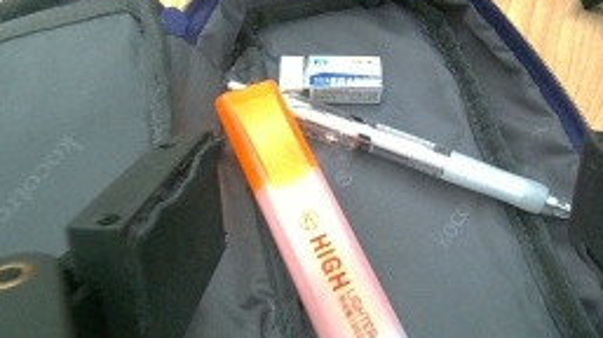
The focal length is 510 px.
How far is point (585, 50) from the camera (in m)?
0.269
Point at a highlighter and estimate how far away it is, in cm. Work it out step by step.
Location: (322, 252)
Endpoints: (286, 265), (353, 235)
Span in the image = √((353 - 286)² + (265 - 235)²) = 73 px
Actual span ≈ 2.4 cm
Distance from the camera = focal length × actual span / span in the image = 510 × 2.4 / 73 = 16.8 cm
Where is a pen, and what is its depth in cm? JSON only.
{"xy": [421, 156], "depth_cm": 19.6}
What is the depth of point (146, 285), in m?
0.076
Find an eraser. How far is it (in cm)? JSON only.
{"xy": [332, 76], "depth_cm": 21.3}
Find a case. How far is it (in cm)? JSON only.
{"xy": [456, 278], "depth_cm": 18.4}
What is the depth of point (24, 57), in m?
0.187
